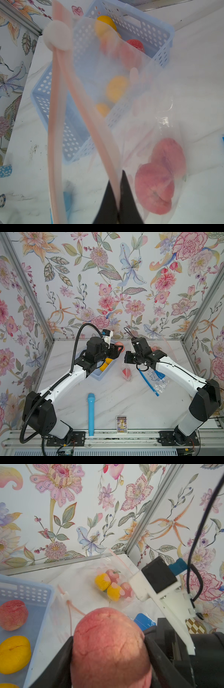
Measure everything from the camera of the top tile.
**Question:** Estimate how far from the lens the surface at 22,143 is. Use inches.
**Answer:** 19.8 in

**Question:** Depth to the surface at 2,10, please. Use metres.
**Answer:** 0.501 m

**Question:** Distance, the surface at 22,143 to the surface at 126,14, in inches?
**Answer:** 21.5 in

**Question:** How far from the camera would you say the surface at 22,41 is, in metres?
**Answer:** 0.583 m

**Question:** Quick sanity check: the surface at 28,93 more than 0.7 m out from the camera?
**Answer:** no

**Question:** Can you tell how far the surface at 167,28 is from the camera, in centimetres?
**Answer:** 22.7 cm

